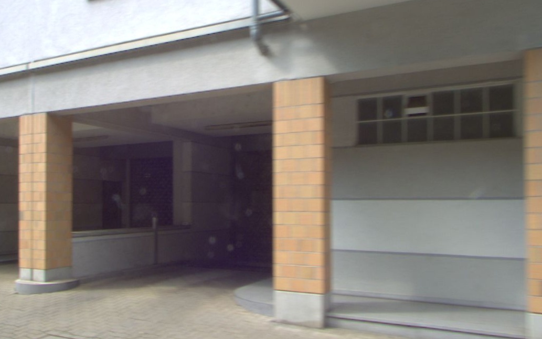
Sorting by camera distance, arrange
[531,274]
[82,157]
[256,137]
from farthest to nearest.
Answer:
[82,157] > [256,137] > [531,274]

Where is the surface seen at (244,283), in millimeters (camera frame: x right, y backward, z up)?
(-472, -8710, -1864)

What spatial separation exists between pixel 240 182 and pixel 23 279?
24.2ft

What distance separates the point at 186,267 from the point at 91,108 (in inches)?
174

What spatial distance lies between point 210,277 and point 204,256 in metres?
3.12

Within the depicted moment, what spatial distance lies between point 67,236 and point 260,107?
13.5 ft

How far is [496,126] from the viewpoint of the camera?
676 cm

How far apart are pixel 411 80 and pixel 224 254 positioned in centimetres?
769

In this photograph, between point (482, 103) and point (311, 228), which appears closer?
point (311, 228)

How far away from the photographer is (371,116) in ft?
24.0

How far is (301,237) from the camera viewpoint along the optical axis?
20.0 feet

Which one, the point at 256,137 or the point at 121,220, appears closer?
the point at 256,137

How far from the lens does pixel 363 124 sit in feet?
24.0

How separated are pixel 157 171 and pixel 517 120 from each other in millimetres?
13579

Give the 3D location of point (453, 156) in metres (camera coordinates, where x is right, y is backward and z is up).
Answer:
(2.23, -6.82, 0.15)

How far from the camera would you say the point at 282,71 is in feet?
20.7

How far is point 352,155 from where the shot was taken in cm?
729

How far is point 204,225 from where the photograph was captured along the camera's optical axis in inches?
492

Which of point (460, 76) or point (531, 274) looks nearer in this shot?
point (531, 274)

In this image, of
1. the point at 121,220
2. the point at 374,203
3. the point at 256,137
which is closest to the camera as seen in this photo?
the point at 374,203

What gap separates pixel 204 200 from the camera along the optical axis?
12515 mm

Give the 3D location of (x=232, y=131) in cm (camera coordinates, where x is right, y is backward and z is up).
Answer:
(-94, -1205, 85)

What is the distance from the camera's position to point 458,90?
6916mm
